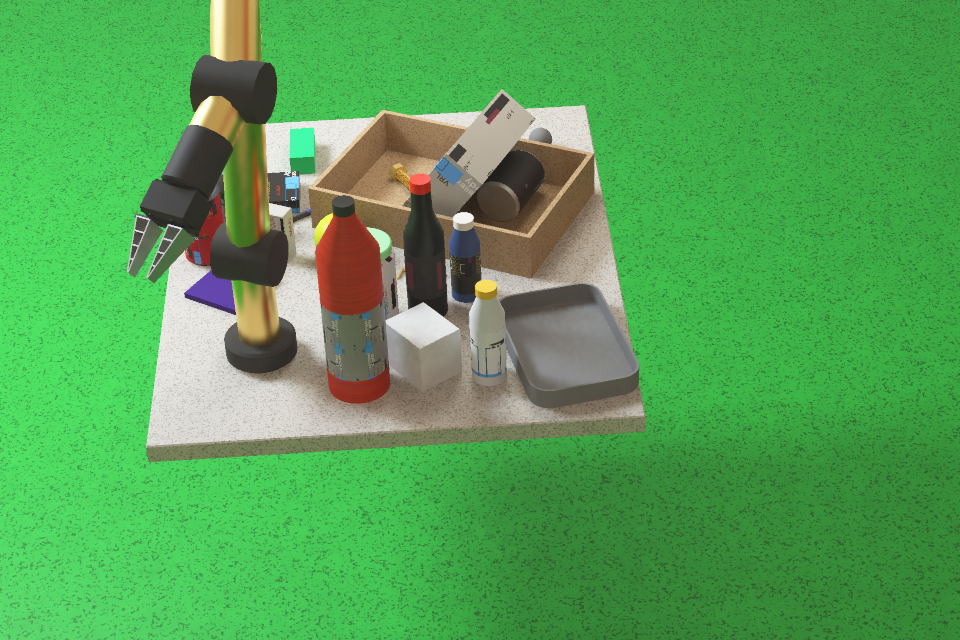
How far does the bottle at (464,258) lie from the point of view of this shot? 2.88 meters.
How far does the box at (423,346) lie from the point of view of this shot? 2.72 meters.
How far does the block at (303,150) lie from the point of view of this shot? 3.24 meters.
